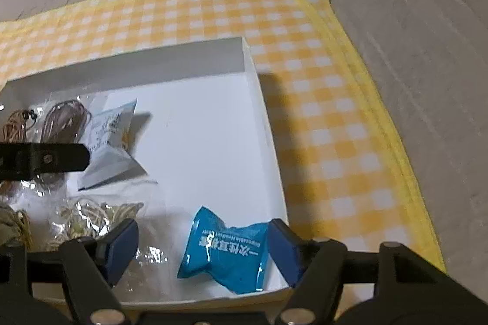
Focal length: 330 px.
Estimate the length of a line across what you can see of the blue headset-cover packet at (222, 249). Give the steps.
Real span: about 6.3 cm
Endpoints: (187, 241), (267, 261)
Span in the image = sqrt((267 - 187)^2 + (261 - 241)^2) = 82 px
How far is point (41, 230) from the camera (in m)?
0.277
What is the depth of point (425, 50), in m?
0.366
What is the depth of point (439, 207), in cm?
23.8
